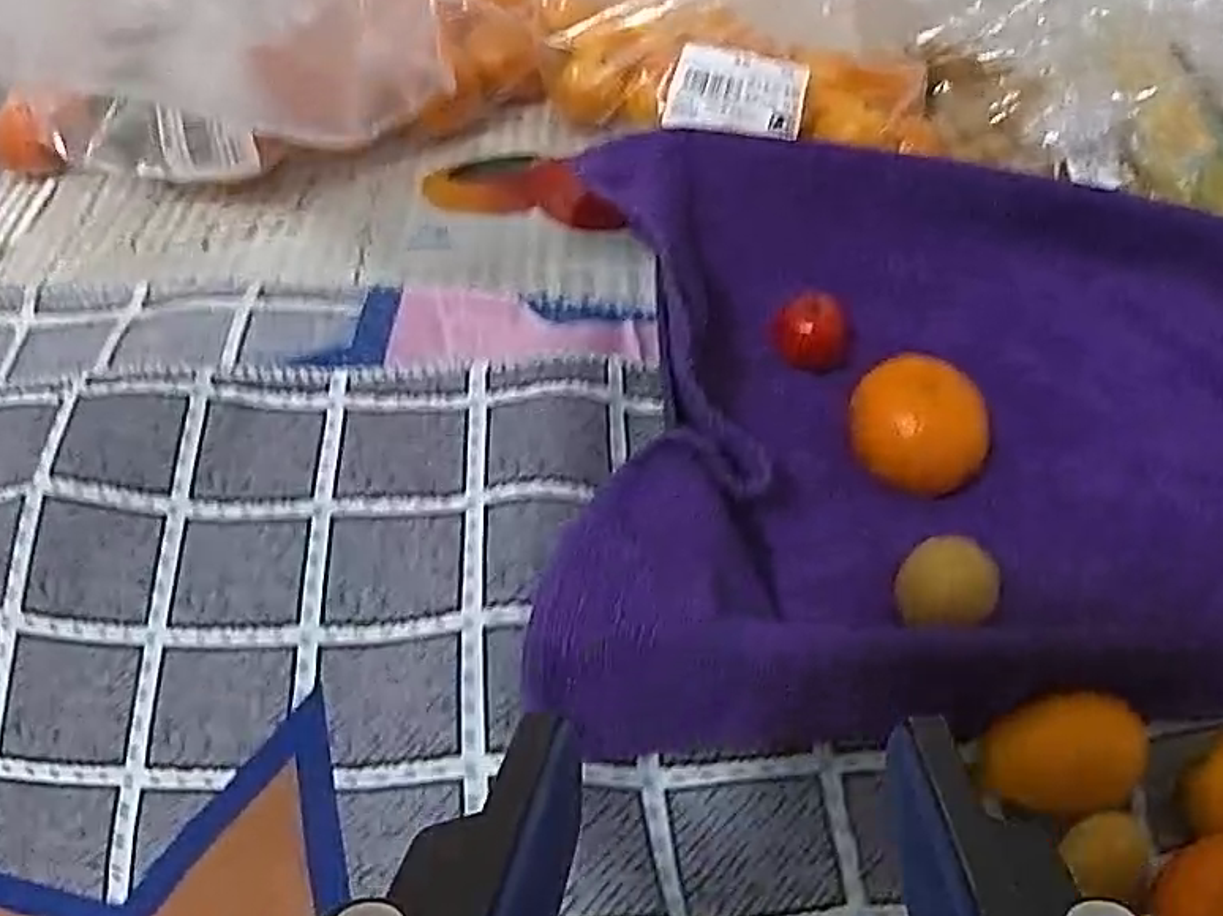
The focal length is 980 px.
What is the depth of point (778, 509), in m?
0.270
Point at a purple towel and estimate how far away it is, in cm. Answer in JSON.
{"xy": [1083, 283], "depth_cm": 36.8}
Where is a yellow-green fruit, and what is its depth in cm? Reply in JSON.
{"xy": [944, 583], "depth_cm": 23.9}
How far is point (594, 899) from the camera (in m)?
0.190
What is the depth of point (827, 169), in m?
0.337
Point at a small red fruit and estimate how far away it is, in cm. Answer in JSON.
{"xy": [808, 330], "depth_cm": 29.7}
